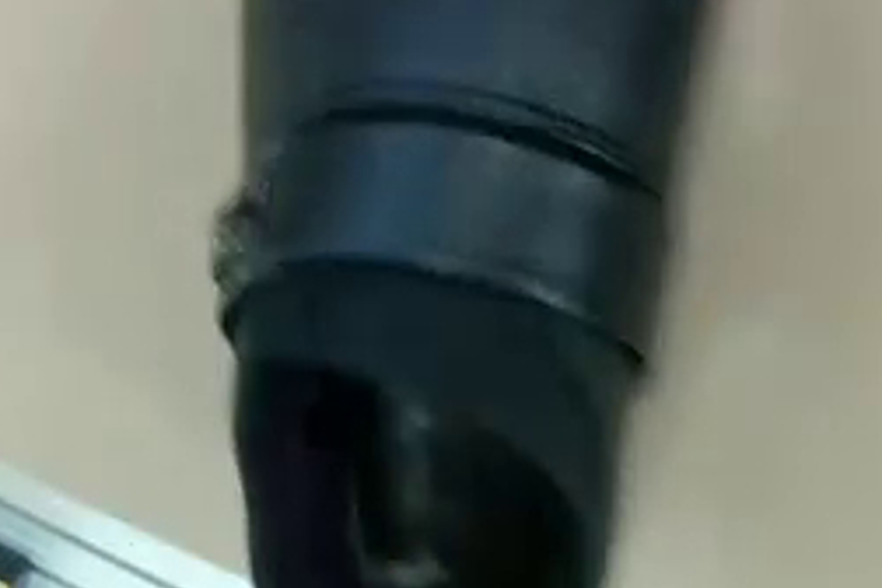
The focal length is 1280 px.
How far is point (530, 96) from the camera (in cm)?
18.4
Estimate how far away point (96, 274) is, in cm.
31.6
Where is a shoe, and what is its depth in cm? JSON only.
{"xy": [470, 145], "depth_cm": 18.2}
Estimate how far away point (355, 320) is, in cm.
18.3
